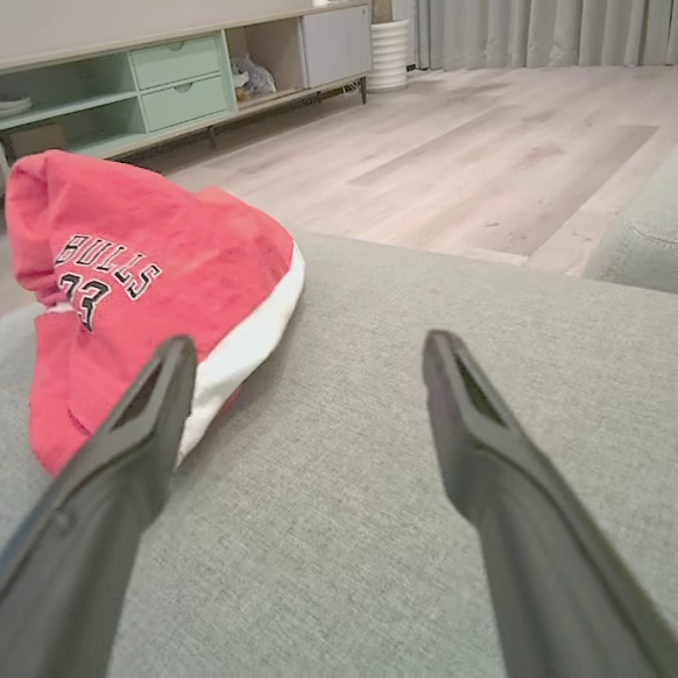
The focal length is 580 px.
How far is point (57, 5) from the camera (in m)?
2.10
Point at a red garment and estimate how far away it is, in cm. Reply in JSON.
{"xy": [147, 260], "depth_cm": 31.3}
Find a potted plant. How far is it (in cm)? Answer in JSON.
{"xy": [390, 29], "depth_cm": 305.3}
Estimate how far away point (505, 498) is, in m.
0.07
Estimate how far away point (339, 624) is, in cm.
18.9
